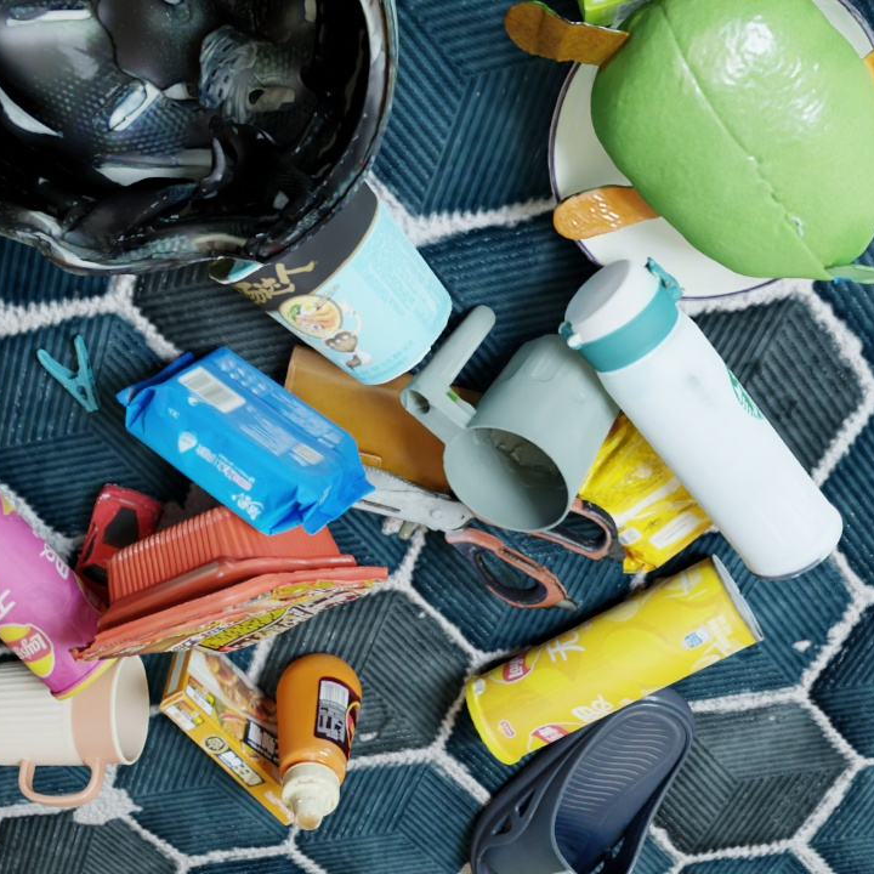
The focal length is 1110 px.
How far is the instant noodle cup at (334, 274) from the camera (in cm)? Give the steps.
Edge pixels: (211, 267), (452, 309)
Physical size across the view ≈ 14.7 cm
Size in the image = sqrt((452 - 211)^2 + (309 - 267)^2) = 245 px
Distance = focal length * physical size / size in the image = 1110 * 14.7 / 245 = 66.6 cm
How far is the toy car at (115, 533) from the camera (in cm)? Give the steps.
Edge pixels: (143, 494), (91, 598)
Physical size across the view ≈ 8.6 cm
Size in the image = sqrt((143 - 91)^2 + (598 - 494)^2) = 116 px
Distance = focal length * physical size / size in the image = 1110 * 8.6 / 116 = 82.3 cm
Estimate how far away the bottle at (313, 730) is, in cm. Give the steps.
Edge pixels: (317, 652), (317, 827)
Physical size across the view ≈ 12.9 cm
Size in the image = 827 - 652 = 175 px
Distance = focal length * physical size / size in the image = 1110 * 12.9 / 175 = 81.8 cm
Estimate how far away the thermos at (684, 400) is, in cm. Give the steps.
Edge pixels: (592, 276), (823, 561)
Physical size across the view ≈ 22.5 cm
Size in the image = sqrt((823 - 592)^2 + (561 - 276)^2) = 367 px
Distance = focal length * physical size / size in the image = 1110 * 22.5 / 367 = 68.1 cm
